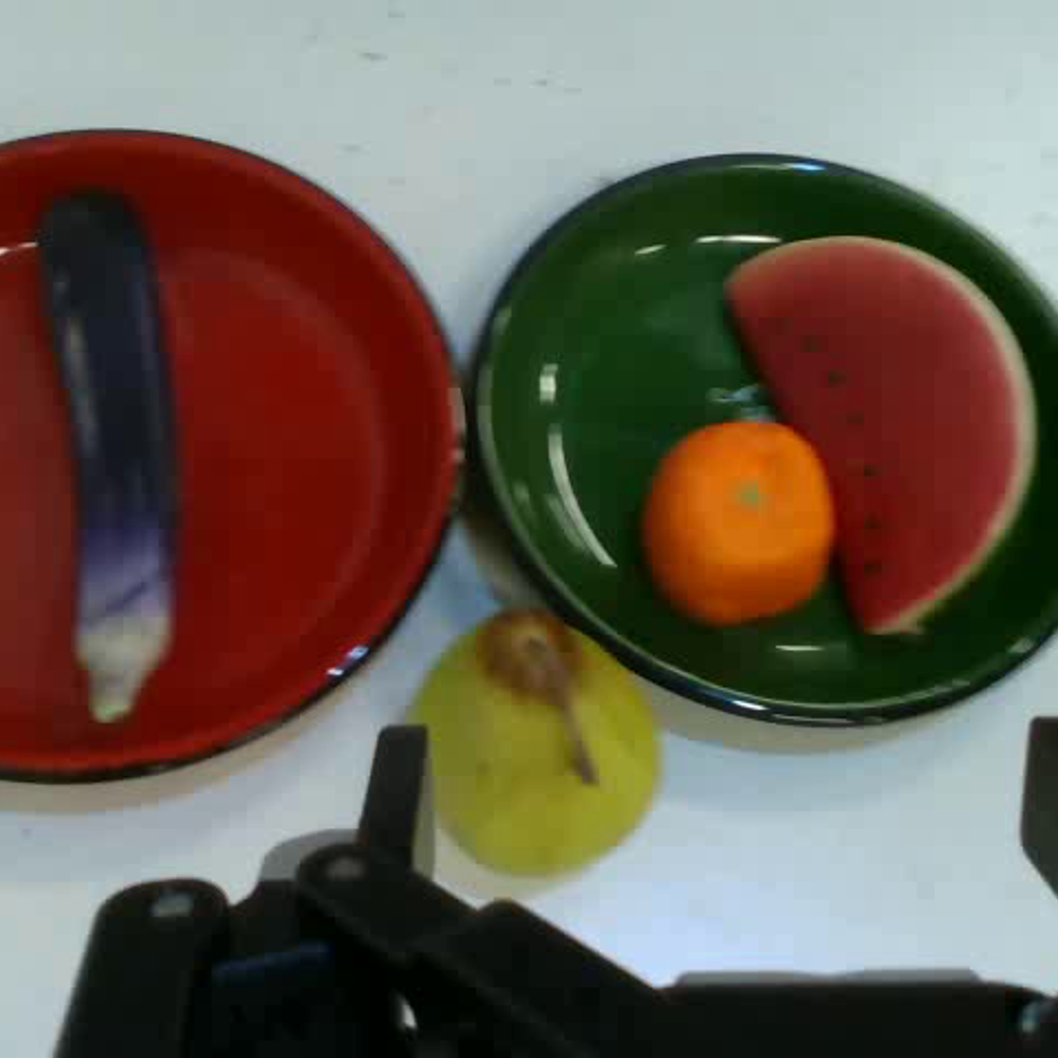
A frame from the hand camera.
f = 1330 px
Q1. will need to grip the yellow-green pear, how wide is it
A1. 75 mm

Q2. Find the depth of the yellow-green pear.
A2. 367 mm

